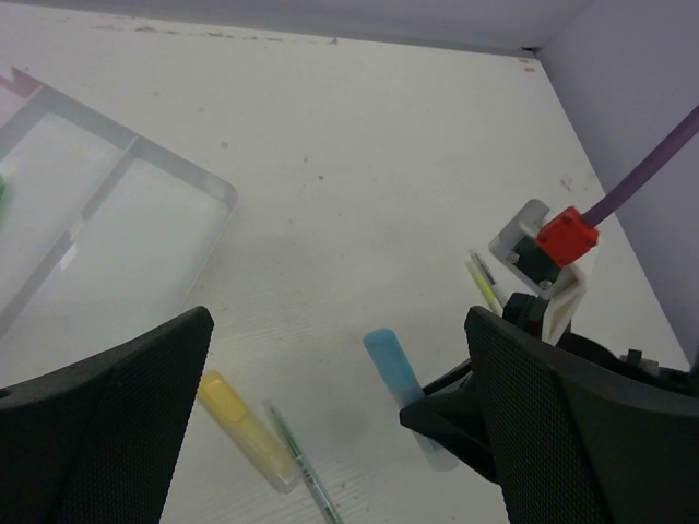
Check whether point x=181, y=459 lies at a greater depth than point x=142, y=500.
Yes

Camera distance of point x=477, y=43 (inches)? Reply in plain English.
Measured from the camera, point x=477, y=43 is 28.7 in away.

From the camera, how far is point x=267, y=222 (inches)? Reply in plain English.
The distance from the camera to point x=267, y=222 is 16.9 in.

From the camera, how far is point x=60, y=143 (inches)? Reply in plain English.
The distance from the camera to point x=60, y=143 is 14.4 in.

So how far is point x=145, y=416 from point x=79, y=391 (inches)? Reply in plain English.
A string stretched from point x=145, y=416 to point x=79, y=391 would measure 1.1 in.

